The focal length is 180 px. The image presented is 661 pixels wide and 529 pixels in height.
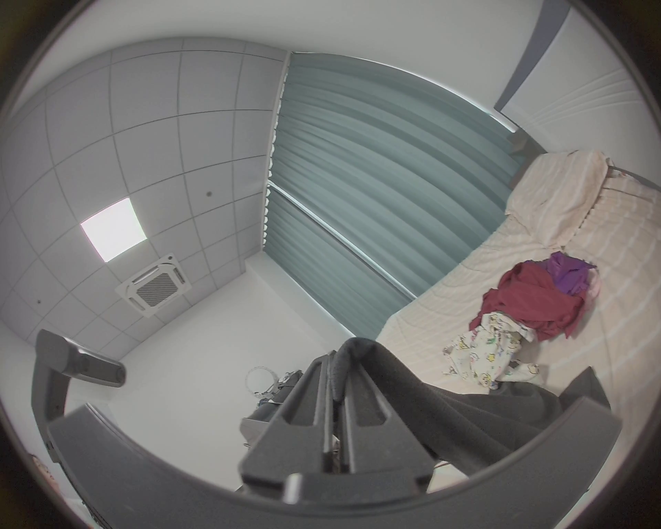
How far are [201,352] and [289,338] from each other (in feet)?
5.20

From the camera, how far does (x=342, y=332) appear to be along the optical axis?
3085 millimetres

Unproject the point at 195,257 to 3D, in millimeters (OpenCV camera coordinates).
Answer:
(-2025, -123, 2286)

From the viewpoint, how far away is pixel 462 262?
44.24 inches

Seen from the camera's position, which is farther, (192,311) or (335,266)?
(192,311)

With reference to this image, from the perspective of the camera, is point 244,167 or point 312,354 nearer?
point 244,167

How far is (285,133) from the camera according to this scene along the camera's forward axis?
73.21 inches

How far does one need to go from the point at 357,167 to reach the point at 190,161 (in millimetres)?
1746

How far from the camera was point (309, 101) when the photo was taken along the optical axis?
146.8cm

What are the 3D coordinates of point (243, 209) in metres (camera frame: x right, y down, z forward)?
(-1.340, -0.857, 2.512)

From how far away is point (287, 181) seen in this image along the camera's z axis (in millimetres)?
2264

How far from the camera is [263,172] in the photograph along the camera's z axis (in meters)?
2.33

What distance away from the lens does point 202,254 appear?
93.50 inches

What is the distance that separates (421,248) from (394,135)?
1070 millimetres

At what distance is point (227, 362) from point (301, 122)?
3616 millimetres

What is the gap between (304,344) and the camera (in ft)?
9.89

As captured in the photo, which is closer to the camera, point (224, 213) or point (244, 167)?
point (244, 167)

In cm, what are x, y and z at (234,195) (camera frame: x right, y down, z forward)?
(-133.4, -97.1, 218.9)

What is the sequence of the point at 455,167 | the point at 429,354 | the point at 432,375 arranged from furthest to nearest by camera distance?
the point at 455,167 → the point at 429,354 → the point at 432,375

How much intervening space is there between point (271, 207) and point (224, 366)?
9.044 feet

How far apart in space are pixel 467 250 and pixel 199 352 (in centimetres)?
397.2

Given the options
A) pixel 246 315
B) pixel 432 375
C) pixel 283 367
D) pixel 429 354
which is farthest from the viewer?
pixel 246 315

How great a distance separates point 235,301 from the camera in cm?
316.2
